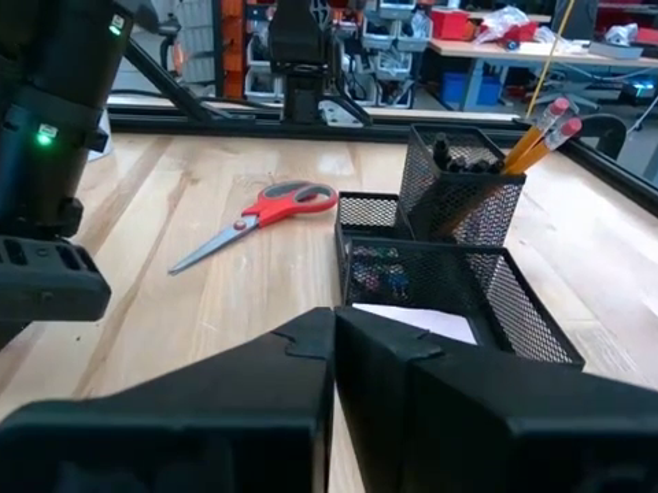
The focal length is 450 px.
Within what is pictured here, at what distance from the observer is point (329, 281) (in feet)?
1.118

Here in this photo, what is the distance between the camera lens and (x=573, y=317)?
33.3 cm

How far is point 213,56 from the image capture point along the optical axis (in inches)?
89.98

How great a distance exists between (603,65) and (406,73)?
2.798 ft

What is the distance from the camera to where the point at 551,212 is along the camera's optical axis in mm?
480

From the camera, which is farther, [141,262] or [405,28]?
[405,28]

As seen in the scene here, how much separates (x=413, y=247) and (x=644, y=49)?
8.056 ft

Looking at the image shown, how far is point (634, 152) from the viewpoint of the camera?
9.777ft

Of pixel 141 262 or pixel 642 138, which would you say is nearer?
pixel 141 262

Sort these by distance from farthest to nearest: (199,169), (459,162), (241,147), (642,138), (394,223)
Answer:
1. (642,138)
2. (241,147)
3. (199,169)
4. (394,223)
5. (459,162)

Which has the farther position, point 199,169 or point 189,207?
point 199,169

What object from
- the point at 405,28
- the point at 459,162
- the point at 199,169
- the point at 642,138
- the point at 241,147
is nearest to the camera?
the point at 459,162

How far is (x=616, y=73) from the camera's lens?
3.612 meters

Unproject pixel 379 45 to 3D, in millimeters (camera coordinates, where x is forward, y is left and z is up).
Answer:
(1927, -209, 860)

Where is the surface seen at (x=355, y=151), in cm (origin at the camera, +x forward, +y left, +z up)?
(58.7, -3.3, 12.5)

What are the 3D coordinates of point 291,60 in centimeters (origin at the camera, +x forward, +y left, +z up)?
(56.2, 4.9, 23.6)

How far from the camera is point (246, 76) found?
7.361ft

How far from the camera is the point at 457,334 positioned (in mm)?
287

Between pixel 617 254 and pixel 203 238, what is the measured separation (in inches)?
14.38

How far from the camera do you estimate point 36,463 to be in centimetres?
3.8

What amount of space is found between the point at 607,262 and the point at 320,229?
0.249 metres

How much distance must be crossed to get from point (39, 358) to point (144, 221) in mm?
170

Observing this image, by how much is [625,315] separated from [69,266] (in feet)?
1.200
